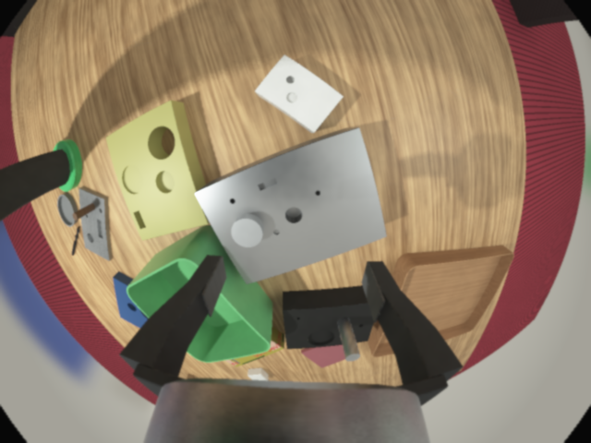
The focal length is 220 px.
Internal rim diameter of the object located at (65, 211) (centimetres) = 6 cm
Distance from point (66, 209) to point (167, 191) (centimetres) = 29 cm
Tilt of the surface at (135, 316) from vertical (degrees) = 90 degrees
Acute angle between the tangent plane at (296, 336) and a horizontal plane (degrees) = 0 degrees
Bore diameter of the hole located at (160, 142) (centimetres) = 4 cm
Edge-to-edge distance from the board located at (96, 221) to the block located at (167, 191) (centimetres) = 7 cm
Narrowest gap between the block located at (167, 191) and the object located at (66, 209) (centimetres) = 17 cm
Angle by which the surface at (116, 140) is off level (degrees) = 0 degrees
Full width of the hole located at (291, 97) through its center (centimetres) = 1 cm
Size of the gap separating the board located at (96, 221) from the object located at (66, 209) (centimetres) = 2 cm
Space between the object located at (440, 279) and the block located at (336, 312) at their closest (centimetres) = 3 cm
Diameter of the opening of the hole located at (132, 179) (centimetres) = 4 cm
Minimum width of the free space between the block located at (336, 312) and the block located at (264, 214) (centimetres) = 7 cm
